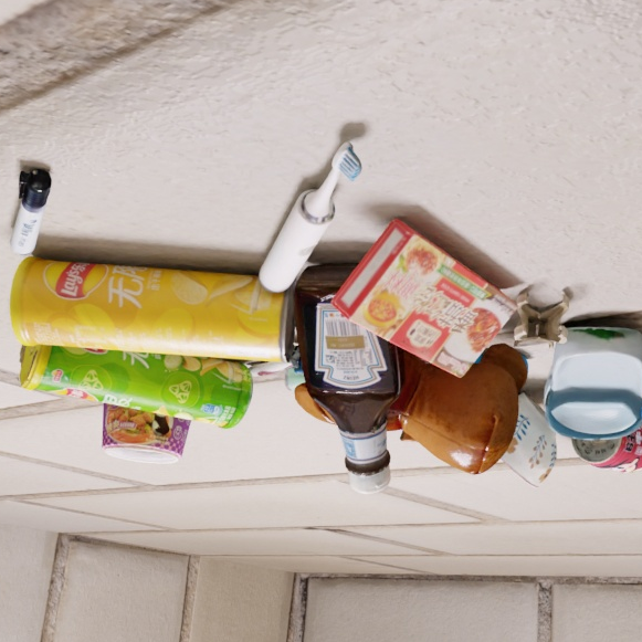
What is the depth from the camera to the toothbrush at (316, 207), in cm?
67.6
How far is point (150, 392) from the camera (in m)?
0.96
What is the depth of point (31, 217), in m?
0.70
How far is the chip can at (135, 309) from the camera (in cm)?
80.4
